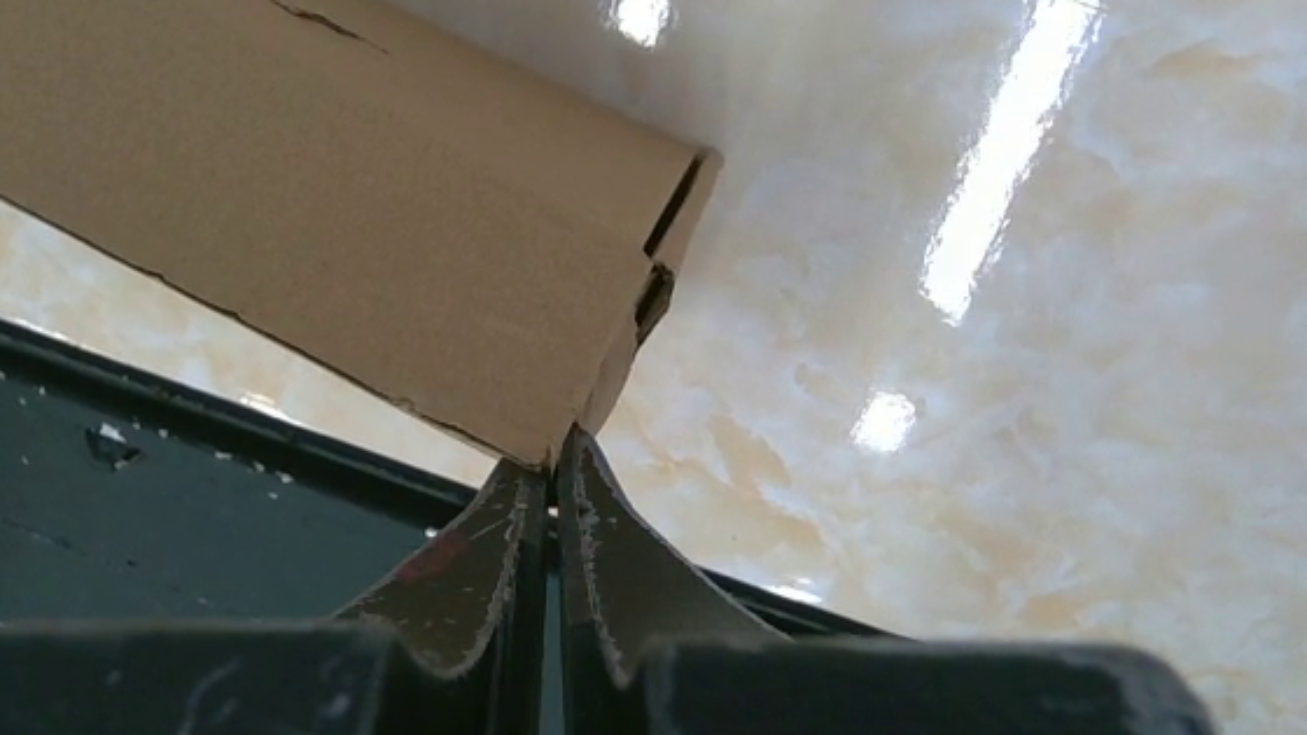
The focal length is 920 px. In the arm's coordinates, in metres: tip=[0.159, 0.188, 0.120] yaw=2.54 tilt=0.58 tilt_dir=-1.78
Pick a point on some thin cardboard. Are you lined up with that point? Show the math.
Thin cardboard: at (442, 222)
Going straight down, the gripper lands at: (657, 263)
Offset right in the image: about -0.021 m
Offset up in the image: about 0.034 m
Image right, in the arm's axes = (cos(yaw), sin(yaw)) = (cos(2.54), sin(2.54)) = (-0.824, 0.566)
Image up, in the arm's axes = (-sin(yaw), cos(yaw)) = (-0.566, -0.824)
Move = offset right * image right + offset up * image up = -0.021 * (-0.824, 0.566) + 0.034 * (-0.566, -0.824) = (-0.002, -0.040) m
New position = tip + move = (0.159, 0.188) + (-0.002, -0.040) = (0.157, 0.148) m
Distance to move = sqrt((-0.002)^2 + (-0.040)^2) = 0.040 m
Lined up (within 0.02 m)? 0.040 >= 0.02, so no
